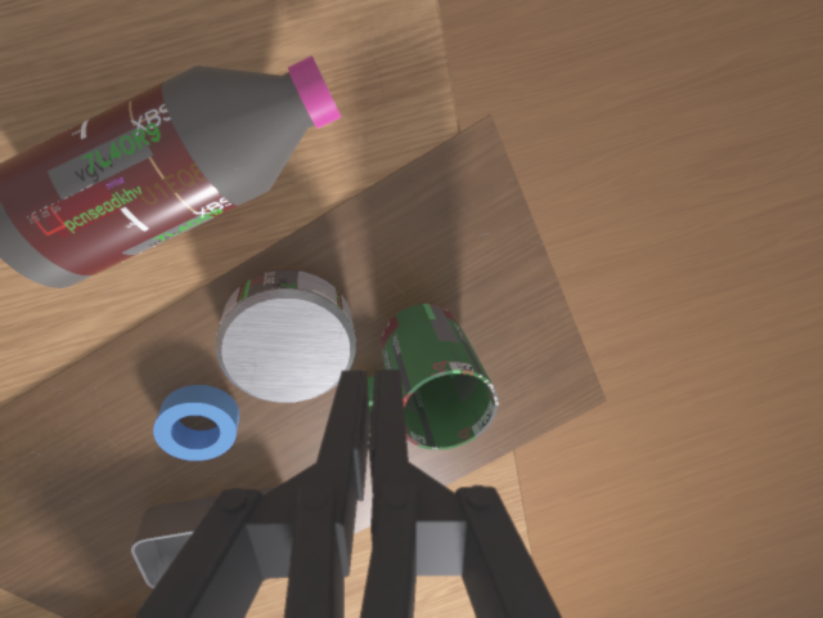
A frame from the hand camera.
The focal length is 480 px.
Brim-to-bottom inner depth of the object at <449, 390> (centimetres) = 8
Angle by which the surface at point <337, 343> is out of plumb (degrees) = 90
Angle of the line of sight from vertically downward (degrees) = 32
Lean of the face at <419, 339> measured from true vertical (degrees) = 0
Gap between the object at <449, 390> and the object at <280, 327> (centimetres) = 2
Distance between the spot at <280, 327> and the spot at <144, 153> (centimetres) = 12
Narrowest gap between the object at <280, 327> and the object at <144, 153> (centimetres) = 5
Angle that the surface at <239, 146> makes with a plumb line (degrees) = 60
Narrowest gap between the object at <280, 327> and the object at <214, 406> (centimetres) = 3
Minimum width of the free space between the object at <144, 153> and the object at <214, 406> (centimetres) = 10
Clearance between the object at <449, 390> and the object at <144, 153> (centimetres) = 12
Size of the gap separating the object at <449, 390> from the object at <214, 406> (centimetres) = 11
